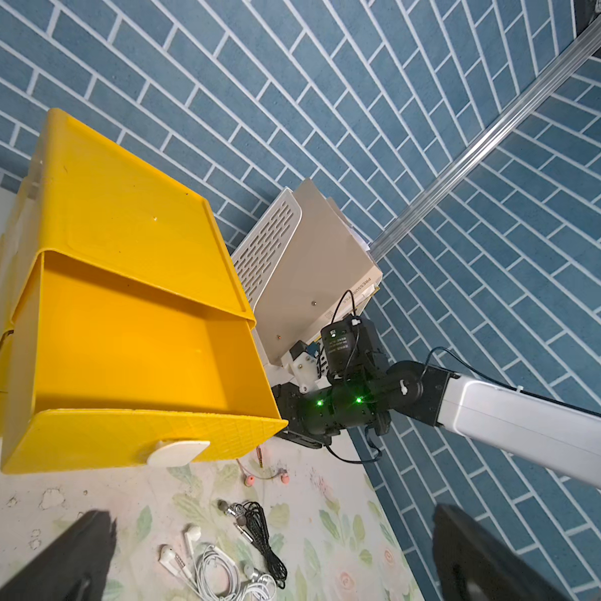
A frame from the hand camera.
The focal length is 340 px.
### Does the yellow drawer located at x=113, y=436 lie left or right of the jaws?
Left.

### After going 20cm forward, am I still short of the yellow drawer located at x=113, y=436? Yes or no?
No.

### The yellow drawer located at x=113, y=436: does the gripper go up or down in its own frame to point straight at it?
Down.

